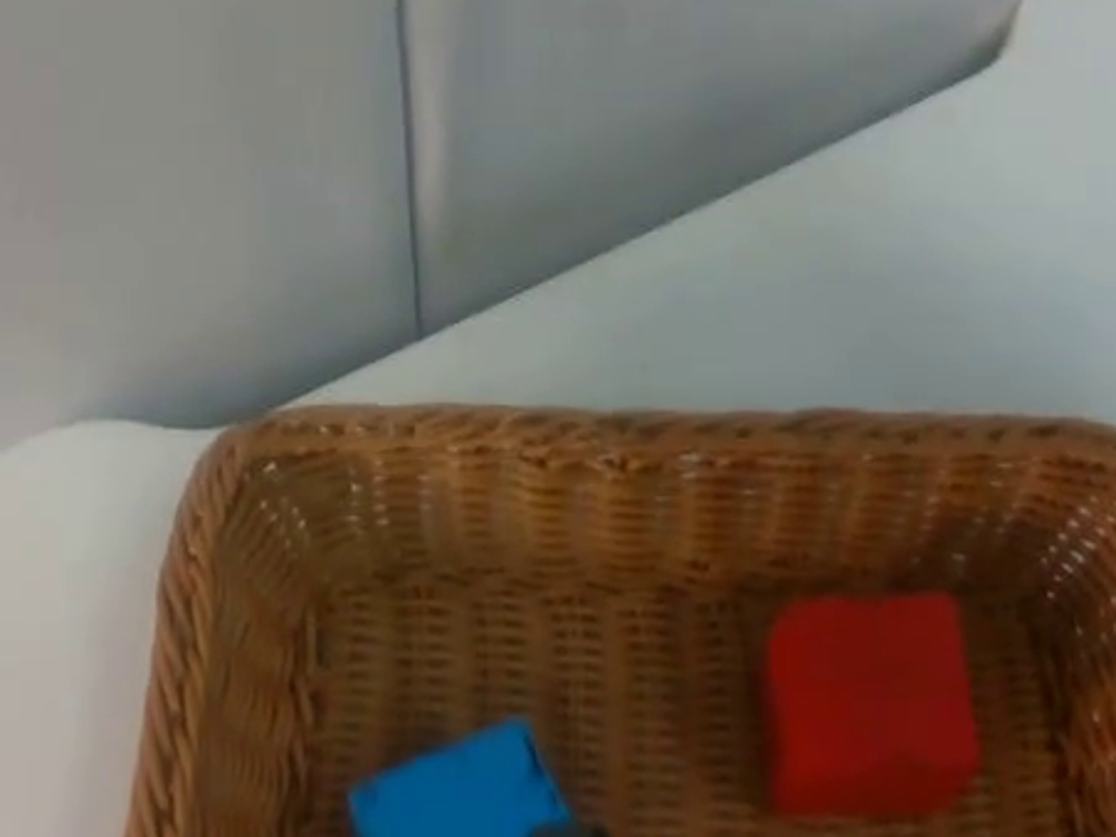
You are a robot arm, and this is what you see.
If one sentence says the red cube at <865, 672> is not left of centre and another says the red cube at <865, 672> is not right of centre, which sentence is correct, the second or the first?
the first
In a Cartesian frame with y pointing up over the image, would subtracting the y of the red cube at <865, 672> from the y of the blue cube at <443, 820> give a positive or negative number?
negative
To guard the blue cube at <443, 820> against a sideways collision with the red cube at <865, 672>, on which side of the blue cube at <443, 820> should a bumper go, left or right?
right
